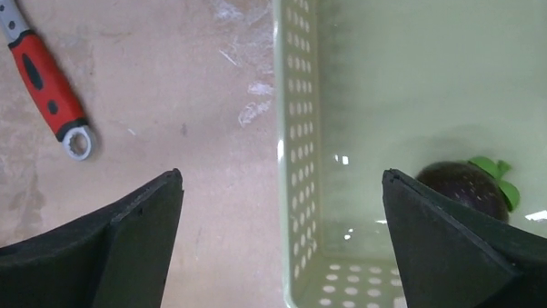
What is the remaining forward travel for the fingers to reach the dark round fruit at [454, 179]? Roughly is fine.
0.06 m.

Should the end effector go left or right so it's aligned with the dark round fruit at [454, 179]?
Right.

